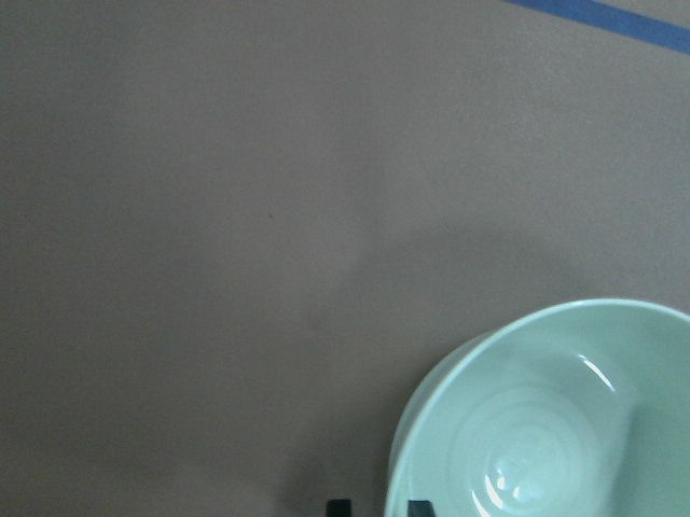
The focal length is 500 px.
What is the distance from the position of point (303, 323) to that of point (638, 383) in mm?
119

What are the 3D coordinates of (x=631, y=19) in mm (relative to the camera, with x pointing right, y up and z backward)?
(110, 93, -192)

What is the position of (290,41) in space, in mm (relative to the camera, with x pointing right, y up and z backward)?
(-19, 75, -171)

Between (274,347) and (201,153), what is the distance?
6.9cm

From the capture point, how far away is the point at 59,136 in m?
0.160

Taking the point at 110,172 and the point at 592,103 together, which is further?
the point at 592,103

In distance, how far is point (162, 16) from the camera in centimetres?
16.6

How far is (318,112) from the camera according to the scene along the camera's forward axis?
172 mm

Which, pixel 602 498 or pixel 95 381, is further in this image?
pixel 602 498

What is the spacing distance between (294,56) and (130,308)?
0.328ft

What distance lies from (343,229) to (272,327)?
41 millimetres

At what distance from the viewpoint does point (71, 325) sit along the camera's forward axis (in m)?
0.157

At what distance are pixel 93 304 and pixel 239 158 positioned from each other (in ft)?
0.216

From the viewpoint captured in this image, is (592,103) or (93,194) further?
(592,103)

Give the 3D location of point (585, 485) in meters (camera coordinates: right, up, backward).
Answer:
(0.086, -0.080, -0.178)

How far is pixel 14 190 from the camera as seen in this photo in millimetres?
157

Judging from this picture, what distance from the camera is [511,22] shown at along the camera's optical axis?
0.183m

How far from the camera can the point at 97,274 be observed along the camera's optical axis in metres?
0.159

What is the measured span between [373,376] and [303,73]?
106 mm

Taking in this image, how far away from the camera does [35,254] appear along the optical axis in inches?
6.18

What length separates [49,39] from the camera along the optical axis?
0.161 m
